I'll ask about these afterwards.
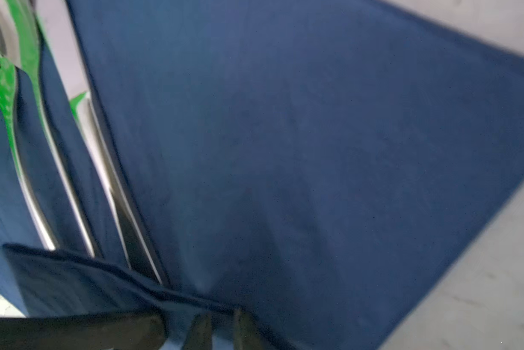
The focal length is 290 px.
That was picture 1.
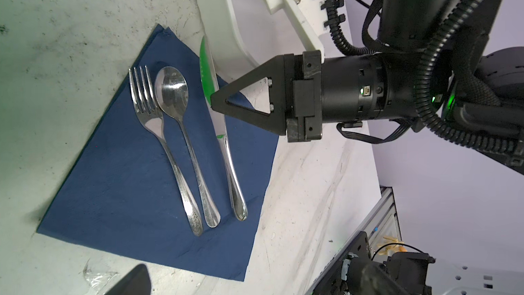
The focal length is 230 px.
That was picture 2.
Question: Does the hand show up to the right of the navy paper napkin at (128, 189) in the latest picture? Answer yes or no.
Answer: Yes.

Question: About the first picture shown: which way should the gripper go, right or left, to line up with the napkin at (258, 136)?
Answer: Right.

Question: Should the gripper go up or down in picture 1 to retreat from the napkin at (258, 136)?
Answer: Down.

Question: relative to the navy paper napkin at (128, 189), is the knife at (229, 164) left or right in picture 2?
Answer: Right.

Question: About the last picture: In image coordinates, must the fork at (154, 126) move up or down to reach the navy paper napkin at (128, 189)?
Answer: Down.

